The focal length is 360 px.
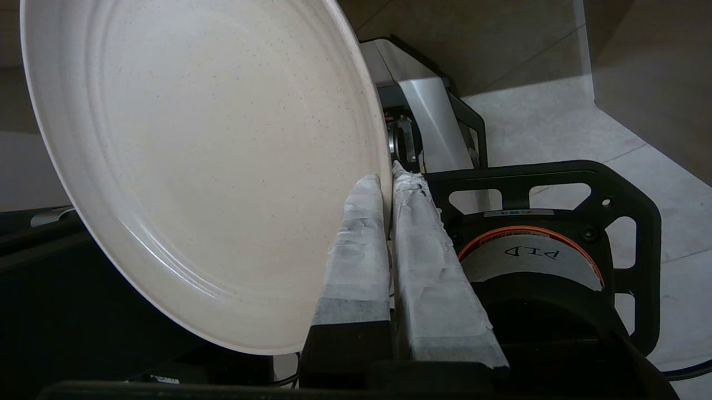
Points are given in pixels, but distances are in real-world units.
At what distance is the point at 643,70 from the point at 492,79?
445 mm

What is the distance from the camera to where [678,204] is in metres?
0.912

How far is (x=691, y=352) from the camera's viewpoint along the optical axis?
1.053 meters

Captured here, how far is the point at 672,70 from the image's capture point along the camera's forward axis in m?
0.442

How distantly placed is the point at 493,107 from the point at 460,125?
0.751ft

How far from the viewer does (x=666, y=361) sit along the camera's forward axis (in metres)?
1.082

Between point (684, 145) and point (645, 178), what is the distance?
21.77 inches

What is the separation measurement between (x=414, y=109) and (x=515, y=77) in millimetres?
343

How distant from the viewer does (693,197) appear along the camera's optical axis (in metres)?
0.896

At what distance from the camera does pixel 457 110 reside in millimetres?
796

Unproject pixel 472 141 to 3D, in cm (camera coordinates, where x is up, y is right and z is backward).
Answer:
(13.9, 26.2, -81.6)

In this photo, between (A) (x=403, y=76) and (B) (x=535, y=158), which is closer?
(A) (x=403, y=76)

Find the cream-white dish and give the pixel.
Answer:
(211, 166)

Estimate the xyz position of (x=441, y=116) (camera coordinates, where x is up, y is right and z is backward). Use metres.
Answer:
(0.189, 0.184, -0.788)

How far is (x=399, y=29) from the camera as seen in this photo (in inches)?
38.57

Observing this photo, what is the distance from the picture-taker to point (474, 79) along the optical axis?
3.165 ft

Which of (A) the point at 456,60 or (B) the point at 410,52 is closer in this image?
(B) the point at 410,52
